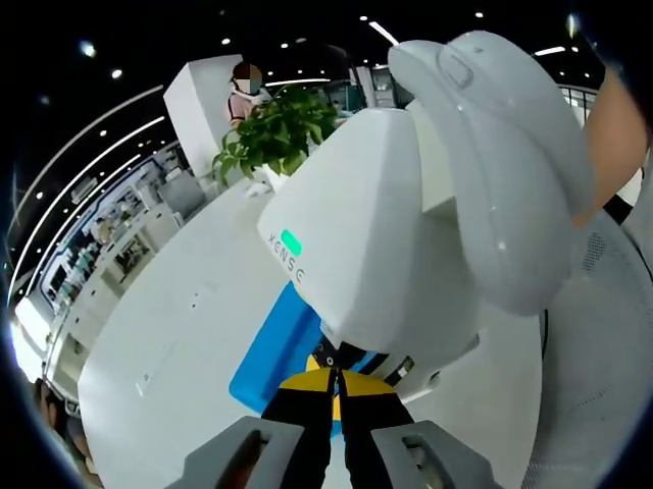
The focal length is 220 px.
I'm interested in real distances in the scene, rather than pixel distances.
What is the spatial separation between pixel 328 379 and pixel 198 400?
11.17 inches

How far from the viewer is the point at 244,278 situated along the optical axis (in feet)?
1.32

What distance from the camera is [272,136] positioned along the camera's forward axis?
0.45m

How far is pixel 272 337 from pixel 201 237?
0.56m

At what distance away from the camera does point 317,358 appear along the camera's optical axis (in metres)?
0.14

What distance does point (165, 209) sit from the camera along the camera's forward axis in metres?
1.67

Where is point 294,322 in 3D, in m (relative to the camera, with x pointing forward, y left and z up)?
(0.285, 0.061, -0.080)

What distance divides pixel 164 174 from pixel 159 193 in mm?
2955

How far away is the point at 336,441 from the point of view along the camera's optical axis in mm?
171

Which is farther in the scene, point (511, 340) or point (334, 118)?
point (334, 118)

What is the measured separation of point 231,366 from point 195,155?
3.23 metres

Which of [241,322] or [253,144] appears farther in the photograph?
[253,144]

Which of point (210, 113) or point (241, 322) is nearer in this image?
point (241, 322)

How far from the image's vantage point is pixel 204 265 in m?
0.48

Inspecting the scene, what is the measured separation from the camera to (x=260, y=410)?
171mm

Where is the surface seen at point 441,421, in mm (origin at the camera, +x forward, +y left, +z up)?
(160, -105, -161)

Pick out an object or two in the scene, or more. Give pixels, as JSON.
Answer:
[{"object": "white casing", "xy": [357, 246]}]

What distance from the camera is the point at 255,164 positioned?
51.4 centimetres
